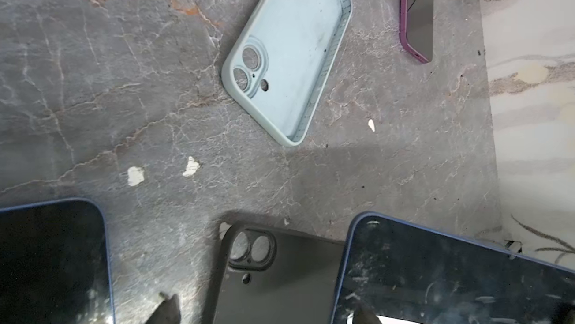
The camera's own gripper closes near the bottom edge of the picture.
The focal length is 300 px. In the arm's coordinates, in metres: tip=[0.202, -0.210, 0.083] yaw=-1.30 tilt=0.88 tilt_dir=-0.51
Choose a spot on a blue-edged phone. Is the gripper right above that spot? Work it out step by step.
Blue-edged phone: at (475, 304)
Spot straight below the gripper: (165, 265)
Offset right in the picture ≈ 0.127 m
Offset up in the picture ≈ -0.022 m
Picture right, in the arm's axes = (cos(yaw), sin(yaw)) = (cos(-1.30), sin(-1.30)) = (0.267, -0.964)
Picture up, in the arm's axes = (-sin(yaw), cos(yaw)) = (0.964, 0.267)
Move = offset right * picture right + offset up * picture up = 0.127 * (0.267, -0.964) + (-0.022) * (0.964, 0.267) = (0.013, -0.128) m
New position = tip + move = (0.202, -0.210) + (0.013, -0.128) = (0.215, -0.338) m
Distance to move = sqrt(0.013^2 + (-0.128)^2) = 0.129 m
Lined up (within 0.02 m)? 0.129 >= 0.02, so no
